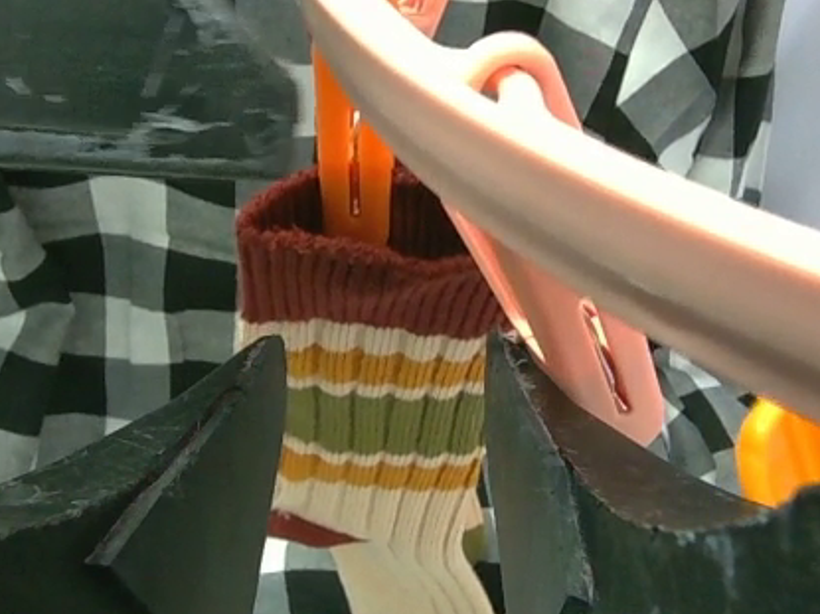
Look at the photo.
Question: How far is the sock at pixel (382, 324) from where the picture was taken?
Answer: 19.0 cm

